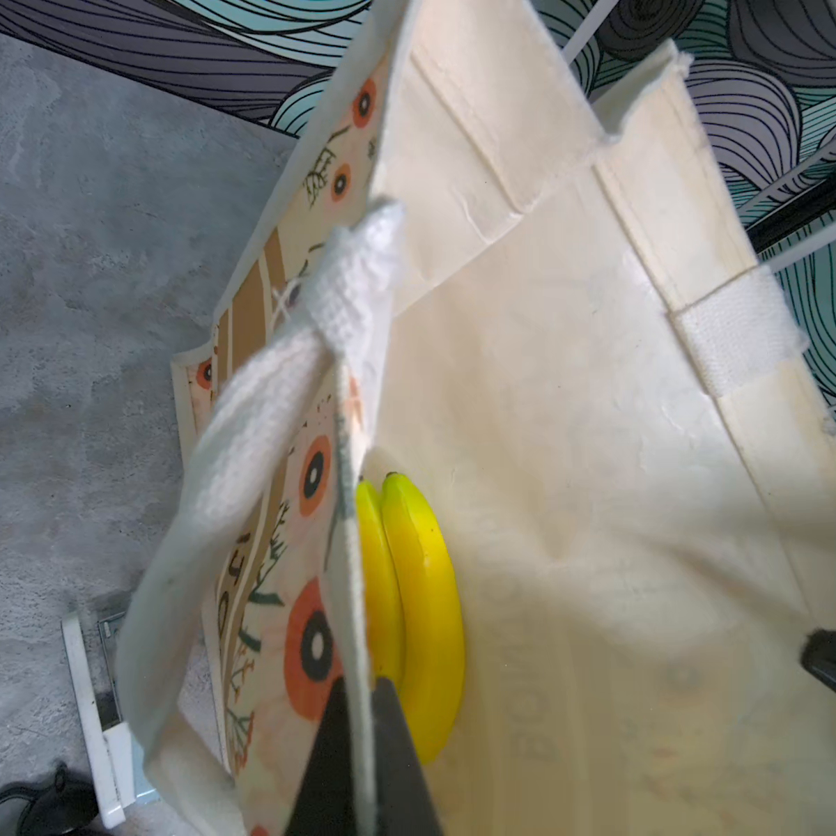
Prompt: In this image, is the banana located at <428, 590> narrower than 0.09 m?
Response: yep

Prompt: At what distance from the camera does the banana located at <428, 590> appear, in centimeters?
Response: Roughly 29.8 cm from the viewpoint.

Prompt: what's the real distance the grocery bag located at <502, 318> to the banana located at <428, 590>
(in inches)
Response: Looks like 6.5 in.

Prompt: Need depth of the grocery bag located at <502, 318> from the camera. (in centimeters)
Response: It's 22.5 cm away.

